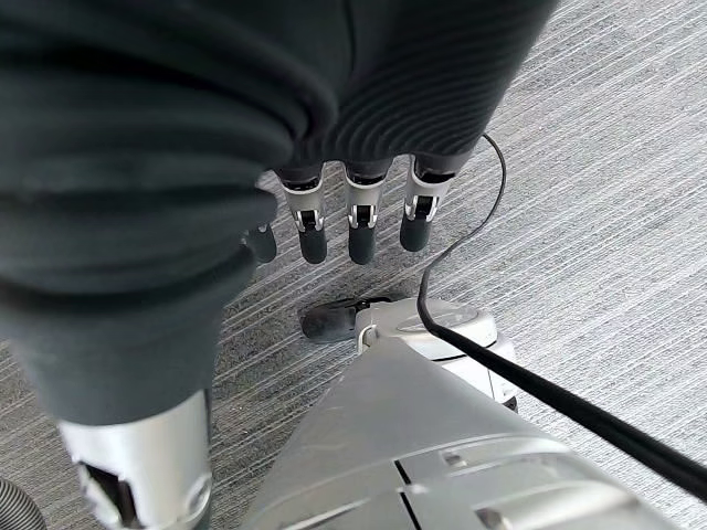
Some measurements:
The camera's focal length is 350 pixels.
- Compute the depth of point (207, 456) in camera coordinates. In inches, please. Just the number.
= 3.0
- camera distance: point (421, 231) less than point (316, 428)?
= no
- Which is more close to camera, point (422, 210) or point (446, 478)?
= point (446, 478)
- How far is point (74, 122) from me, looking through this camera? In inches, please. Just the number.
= 1.5
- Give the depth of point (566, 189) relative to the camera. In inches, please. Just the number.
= 22.5
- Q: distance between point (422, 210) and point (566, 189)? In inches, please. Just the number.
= 20.0
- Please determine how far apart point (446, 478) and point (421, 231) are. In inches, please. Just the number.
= 5.5
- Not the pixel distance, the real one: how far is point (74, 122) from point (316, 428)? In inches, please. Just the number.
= 6.3
